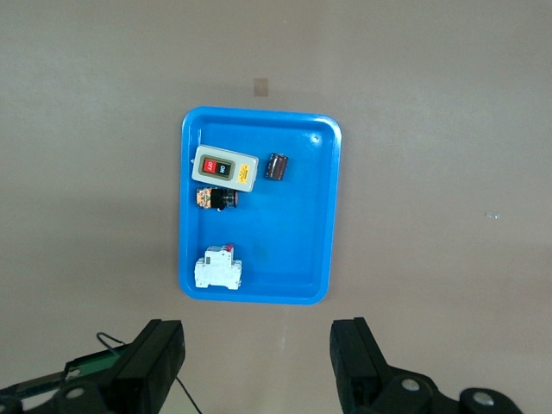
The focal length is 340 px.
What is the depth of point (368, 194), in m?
0.599
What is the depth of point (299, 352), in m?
0.648
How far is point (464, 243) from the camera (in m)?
0.618
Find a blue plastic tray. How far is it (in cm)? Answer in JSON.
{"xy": [279, 228], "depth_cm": 60.4}
